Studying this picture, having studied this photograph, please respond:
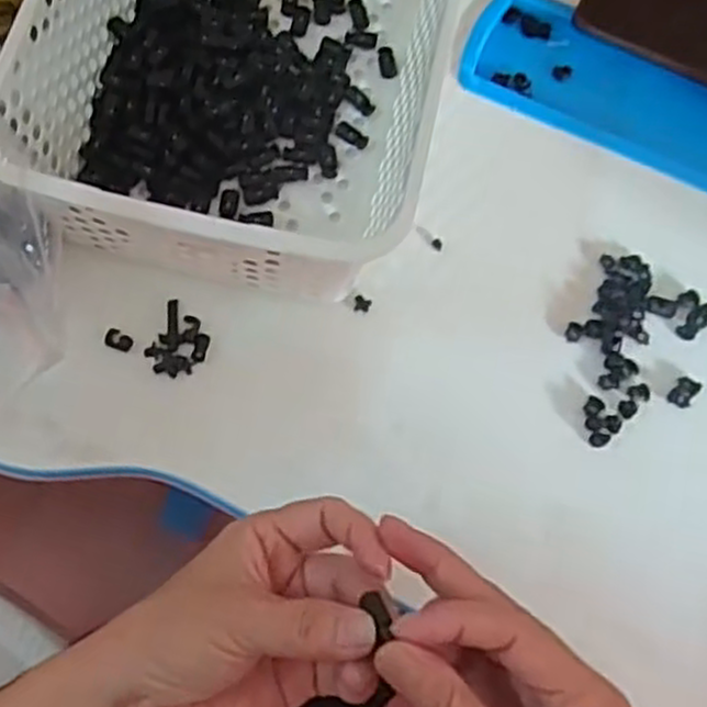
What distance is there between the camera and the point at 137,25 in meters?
0.492

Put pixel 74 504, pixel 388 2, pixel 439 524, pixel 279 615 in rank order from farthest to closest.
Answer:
pixel 74 504
pixel 388 2
pixel 439 524
pixel 279 615

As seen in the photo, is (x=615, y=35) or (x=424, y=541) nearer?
(x=424, y=541)

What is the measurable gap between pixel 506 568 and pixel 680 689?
0.312 ft

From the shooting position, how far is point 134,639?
33.4 centimetres

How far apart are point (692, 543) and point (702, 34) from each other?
33.3cm

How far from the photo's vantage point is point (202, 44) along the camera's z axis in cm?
49.6

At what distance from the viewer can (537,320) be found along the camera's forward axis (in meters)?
0.487

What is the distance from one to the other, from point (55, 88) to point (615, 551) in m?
0.384

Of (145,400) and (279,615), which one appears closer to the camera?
(279,615)

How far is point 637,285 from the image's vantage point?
1.631 ft

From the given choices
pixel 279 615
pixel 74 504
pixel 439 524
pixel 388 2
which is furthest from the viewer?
pixel 74 504

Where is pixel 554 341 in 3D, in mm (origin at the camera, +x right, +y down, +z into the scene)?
(110, -8, 483)

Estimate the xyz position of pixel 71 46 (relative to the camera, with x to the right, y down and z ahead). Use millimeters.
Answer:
(-157, -171, 438)

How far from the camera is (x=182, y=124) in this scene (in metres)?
0.481

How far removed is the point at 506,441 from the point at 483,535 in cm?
5.1

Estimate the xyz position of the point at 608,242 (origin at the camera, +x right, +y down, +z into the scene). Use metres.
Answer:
(0.147, -0.066, 0.505)

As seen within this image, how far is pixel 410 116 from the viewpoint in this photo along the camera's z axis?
0.513 m

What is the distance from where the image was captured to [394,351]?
18.62 inches

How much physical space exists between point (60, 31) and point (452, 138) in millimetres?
239

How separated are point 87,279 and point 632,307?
0.307m

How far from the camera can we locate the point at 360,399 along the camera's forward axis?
463 mm

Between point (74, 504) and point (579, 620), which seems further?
point (74, 504)
